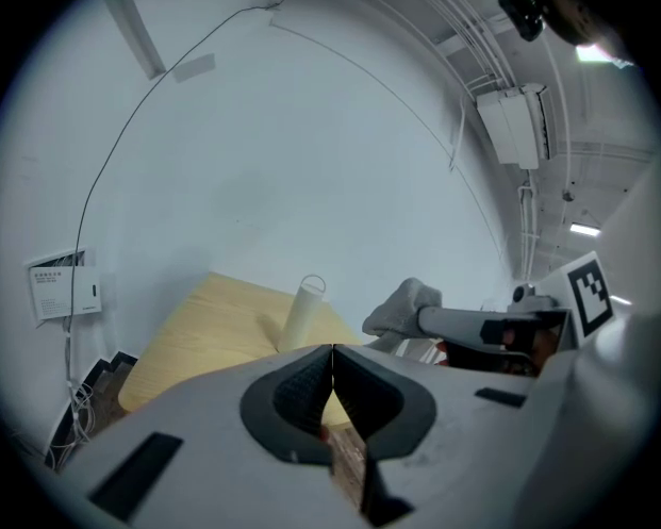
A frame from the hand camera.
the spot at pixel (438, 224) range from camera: 1.099 metres
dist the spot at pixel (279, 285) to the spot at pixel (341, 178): 0.596 metres
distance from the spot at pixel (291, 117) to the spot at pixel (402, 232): 0.879 metres
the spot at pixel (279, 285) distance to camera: 0.729 metres
